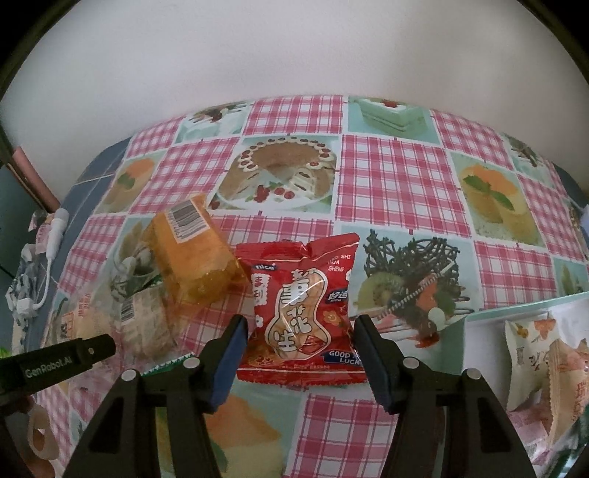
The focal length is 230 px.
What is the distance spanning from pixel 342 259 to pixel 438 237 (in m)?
0.10

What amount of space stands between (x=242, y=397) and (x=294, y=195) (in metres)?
0.16

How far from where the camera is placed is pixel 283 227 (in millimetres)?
174

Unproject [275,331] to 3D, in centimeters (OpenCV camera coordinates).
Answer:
(-1.0, 3.3, 10.1)

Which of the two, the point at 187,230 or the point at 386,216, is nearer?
the point at 187,230

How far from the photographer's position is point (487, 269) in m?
0.14

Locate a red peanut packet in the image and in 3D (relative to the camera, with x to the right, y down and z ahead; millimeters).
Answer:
(302, 305), at (2, 22, 105)

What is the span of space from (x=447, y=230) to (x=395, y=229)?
0.05m

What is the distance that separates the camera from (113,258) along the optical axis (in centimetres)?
18.8

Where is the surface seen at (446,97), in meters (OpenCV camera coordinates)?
(0.223, -0.245, 0.221)

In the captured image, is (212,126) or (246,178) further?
(212,126)

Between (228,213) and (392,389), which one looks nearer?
(392,389)

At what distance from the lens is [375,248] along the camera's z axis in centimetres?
15.7

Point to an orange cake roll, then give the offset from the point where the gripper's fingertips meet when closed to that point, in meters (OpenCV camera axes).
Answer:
(191,250), offset (-0.067, -0.042, 0.000)

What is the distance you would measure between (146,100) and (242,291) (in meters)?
0.47

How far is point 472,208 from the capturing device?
0.535ft

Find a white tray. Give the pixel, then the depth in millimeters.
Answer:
[486, 327], 109 millimeters

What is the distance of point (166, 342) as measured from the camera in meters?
0.12

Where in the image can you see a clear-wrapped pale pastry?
(144, 320)

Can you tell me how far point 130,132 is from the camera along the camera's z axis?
0.37 m

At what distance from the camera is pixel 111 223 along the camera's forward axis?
219 mm
